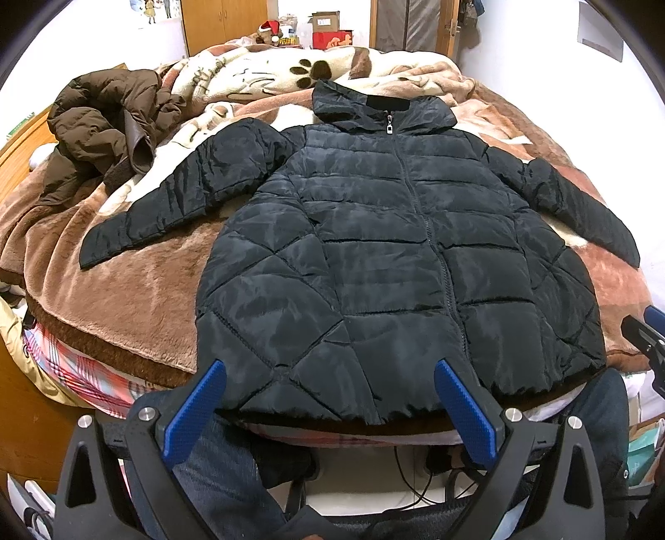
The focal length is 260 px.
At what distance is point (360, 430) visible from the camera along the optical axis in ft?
0.659

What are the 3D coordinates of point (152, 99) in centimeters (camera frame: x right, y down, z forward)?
(-45.6, -48.1, 40.7)

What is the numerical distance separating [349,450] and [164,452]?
620mm

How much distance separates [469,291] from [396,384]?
0.130m

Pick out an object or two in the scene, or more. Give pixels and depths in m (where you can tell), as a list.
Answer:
- crumpled brown coat (104,133)
- black quilted jacket (374,258): 0.264 m

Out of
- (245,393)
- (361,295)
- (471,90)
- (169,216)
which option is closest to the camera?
(245,393)

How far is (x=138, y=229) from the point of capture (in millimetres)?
324

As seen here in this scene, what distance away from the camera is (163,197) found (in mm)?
354

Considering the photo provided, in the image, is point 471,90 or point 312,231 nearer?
point 312,231

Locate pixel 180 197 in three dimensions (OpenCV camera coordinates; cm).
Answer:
(-23.7, -14.1, 34.2)

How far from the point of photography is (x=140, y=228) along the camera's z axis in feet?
1.063

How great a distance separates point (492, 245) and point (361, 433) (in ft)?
0.870

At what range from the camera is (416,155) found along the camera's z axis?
1.318 feet

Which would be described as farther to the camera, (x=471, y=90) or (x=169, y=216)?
(x=471, y=90)

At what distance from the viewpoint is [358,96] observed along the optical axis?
43.9 cm

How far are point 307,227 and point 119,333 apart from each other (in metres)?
0.267

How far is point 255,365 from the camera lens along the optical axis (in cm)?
18.0

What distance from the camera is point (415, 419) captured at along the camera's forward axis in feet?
0.642
